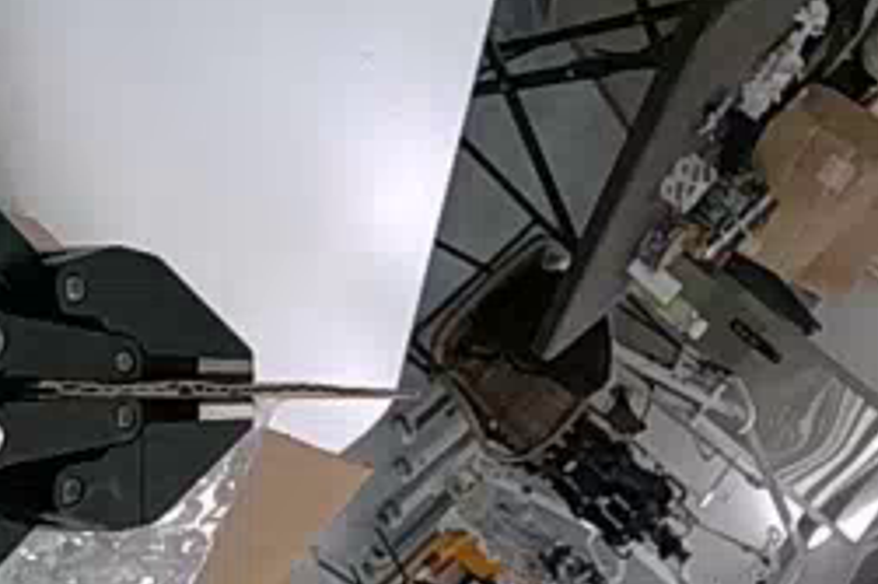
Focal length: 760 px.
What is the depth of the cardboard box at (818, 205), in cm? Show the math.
Actual size: about 36.4 cm
Edge pixels: (775, 271), (876, 120)
Apparent size = sqrt((876 - 775)^2 + (271 - 120)^2) = 182 px
Distance = focal length * actual size / apparent size = 760 * 36.4 / 182 = 152.0 cm
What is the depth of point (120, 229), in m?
0.308
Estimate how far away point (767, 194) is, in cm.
152.6
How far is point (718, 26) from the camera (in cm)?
92.5
